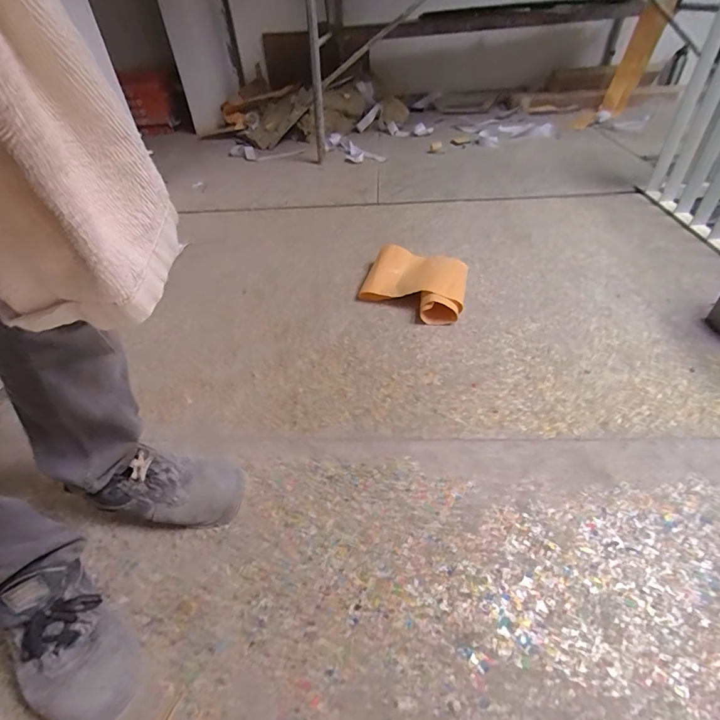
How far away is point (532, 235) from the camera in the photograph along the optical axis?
1.334 m

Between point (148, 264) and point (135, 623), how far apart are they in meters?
0.608

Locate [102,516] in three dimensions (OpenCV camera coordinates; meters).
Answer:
(-0.445, 0.271, 0.702)

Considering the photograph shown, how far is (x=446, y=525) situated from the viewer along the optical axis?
0.652 meters

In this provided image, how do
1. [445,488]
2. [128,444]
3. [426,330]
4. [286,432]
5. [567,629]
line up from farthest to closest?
1. [426,330]
2. [286,432]
3. [445,488]
4. [128,444]
5. [567,629]

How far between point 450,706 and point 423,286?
808 millimetres

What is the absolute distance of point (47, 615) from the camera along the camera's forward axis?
0.492m

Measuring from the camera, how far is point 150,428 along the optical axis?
835 mm

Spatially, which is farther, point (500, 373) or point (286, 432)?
point (500, 373)

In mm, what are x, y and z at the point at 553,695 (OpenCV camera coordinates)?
(233, 404, 488)

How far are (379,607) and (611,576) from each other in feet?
1.109

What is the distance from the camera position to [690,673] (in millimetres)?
498

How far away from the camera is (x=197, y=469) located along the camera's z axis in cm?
68.2

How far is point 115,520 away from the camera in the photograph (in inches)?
27.46

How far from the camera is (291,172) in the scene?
192.3 cm

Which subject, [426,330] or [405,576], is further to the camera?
[426,330]

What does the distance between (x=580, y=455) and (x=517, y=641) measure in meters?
0.341

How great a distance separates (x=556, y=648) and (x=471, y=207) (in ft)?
4.456

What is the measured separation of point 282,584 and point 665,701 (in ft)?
1.622

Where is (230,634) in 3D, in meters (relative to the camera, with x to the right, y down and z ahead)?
(-0.177, 0.376, 0.556)

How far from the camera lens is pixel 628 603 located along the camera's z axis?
0.557 metres

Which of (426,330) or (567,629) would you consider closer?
(567,629)

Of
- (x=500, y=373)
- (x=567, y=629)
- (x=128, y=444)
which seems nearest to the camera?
(x=567, y=629)
